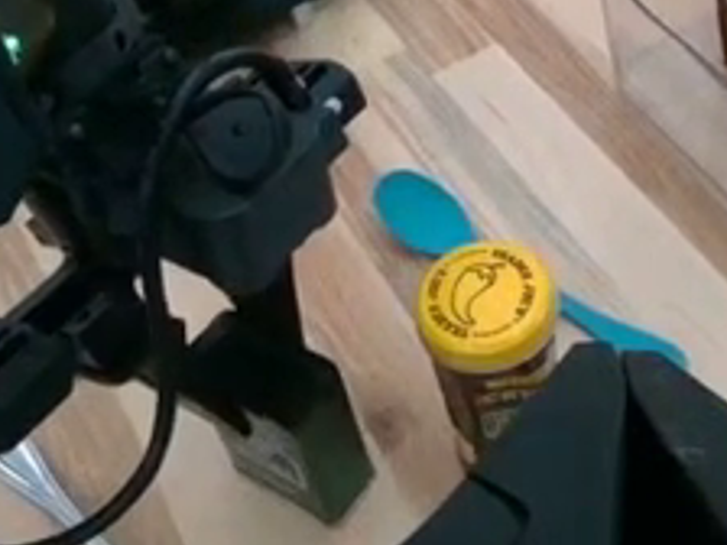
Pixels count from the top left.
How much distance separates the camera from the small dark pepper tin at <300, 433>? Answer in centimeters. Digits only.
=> 39
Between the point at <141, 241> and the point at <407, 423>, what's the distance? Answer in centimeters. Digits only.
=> 18
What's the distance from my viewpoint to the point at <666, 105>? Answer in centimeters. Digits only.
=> 52
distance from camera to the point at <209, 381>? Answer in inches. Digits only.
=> 15
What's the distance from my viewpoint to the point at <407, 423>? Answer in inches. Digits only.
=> 18
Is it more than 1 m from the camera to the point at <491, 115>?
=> nope
